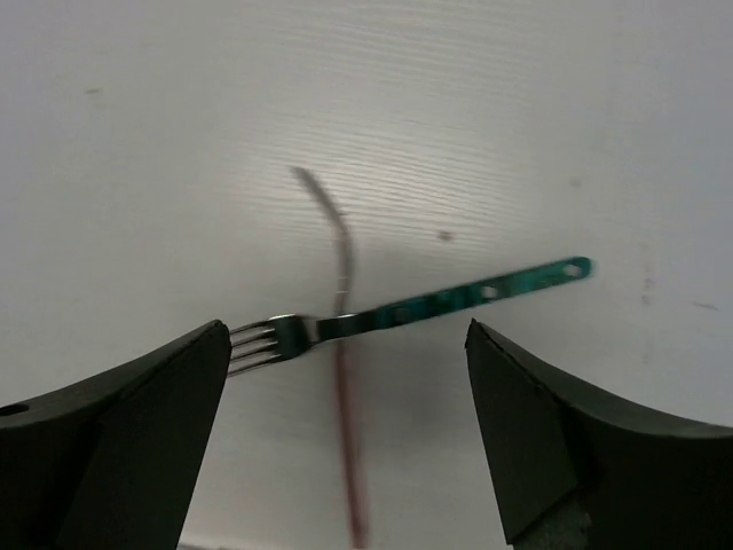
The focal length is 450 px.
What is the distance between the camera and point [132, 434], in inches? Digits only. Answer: 3.5
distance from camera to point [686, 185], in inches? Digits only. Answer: 9.2
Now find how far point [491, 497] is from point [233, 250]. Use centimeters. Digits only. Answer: 20.4
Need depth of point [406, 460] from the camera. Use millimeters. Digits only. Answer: 257
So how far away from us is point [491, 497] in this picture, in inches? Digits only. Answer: 10.1
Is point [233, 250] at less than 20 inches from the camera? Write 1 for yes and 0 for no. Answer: 1
